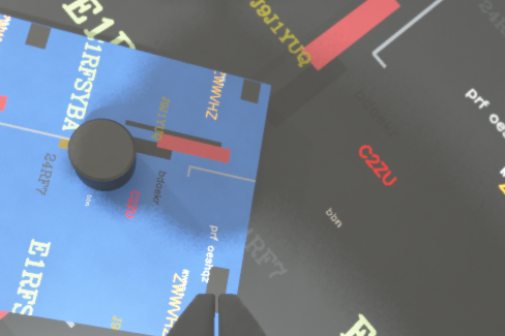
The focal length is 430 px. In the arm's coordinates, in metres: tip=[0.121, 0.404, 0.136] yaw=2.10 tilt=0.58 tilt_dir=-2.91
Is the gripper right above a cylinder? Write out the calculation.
Cylinder: at (103, 154)
Going straight down, the gripper lands at: (182, 294)
Error right in the image ≈ -0.043 m
Error up in the image ≈ 0.066 m
Image right, in the arm's axes = (cos(yaw), sin(yaw)) = (cos(2.10), sin(2.10)) = (-0.505, 0.863)
Image up, in the arm's axes = (-sin(yaw), cos(yaw)) = (-0.863, -0.505)
Move = error right × image right + error up × image up = -0.043 × (-0.505, 0.863) + 0.066 × (-0.863, -0.505) = (-0.035, -0.070) m
Goal = tip + move = (0.121, 0.404) + (-0.035, -0.070) = (0.086, 0.334) m
Distance to move = √((-0.035)² + (-0.070)²) = 0.078 m
Lined up (within 0.02 m)? 0.078 ≥ 0.02, so no
